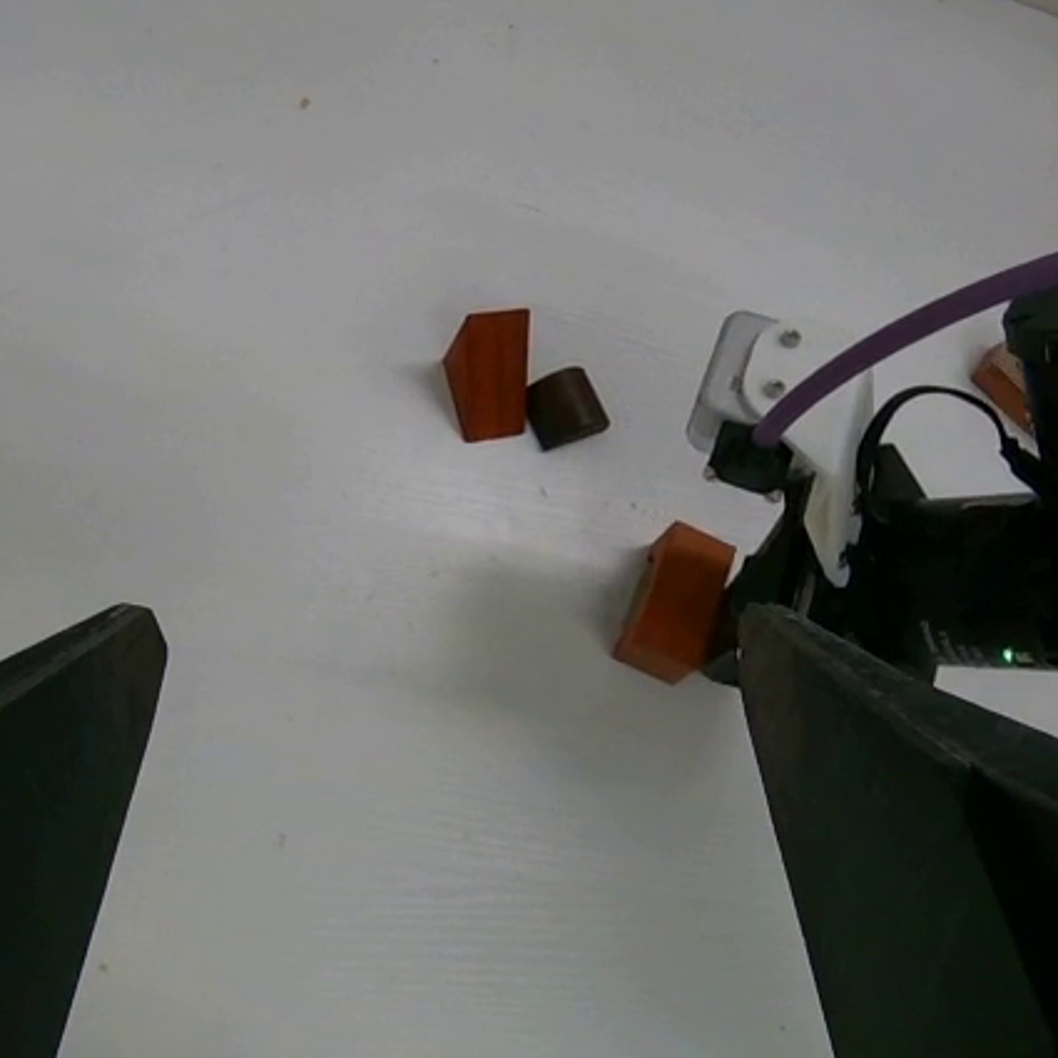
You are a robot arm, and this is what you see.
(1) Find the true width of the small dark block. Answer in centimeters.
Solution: About 3.2 cm
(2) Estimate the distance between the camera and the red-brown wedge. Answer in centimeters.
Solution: About 41.3 cm
